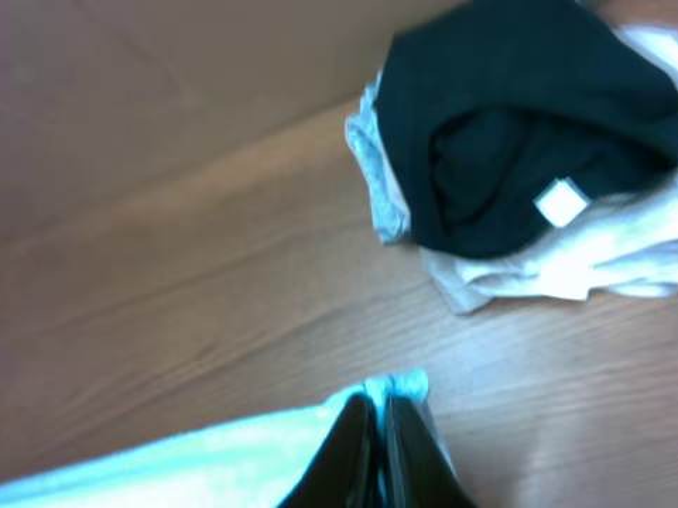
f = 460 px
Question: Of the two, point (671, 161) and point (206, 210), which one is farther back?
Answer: Of point (671, 161) and point (206, 210), the one sitting further away is point (206, 210).

